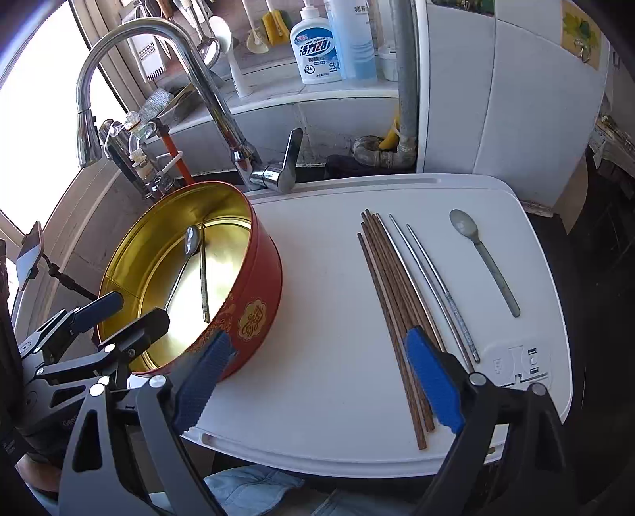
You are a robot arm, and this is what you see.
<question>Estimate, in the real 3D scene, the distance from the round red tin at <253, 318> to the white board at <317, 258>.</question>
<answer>Estimated: 0.110 m.</answer>
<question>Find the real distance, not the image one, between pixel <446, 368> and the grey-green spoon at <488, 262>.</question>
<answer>It comes to 0.225 m.</answer>
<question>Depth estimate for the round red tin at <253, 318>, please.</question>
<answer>The round red tin at <253, 318> sits about 0.227 m away.</answer>
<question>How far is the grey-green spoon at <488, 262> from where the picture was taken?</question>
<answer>Somewhere near 0.239 m.</answer>
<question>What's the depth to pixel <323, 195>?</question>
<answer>Roughly 0.353 m from the viewpoint.</answer>
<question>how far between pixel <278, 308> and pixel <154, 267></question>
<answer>0.261 m</answer>
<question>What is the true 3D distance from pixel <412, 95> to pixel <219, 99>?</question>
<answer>Approximately 0.272 m.</answer>
